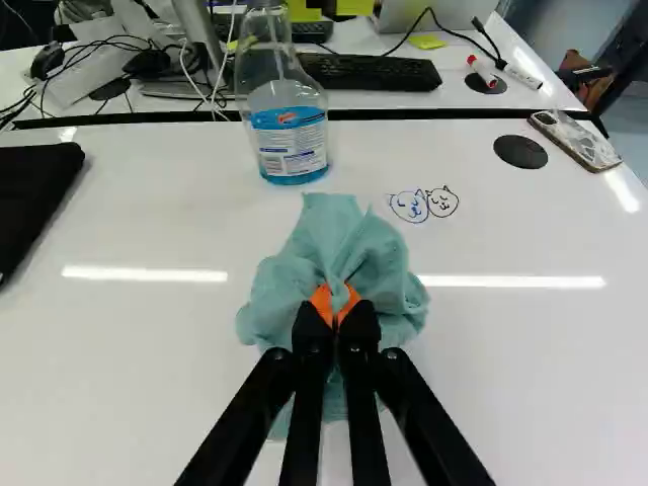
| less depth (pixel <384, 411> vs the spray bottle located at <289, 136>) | pixel <384, 411> |
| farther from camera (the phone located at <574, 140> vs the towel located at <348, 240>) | the phone |
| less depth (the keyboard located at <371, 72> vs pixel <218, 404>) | pixel <218, 404> |
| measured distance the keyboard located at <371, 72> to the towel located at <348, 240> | 0.49 m |
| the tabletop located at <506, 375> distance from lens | 0.25 m |
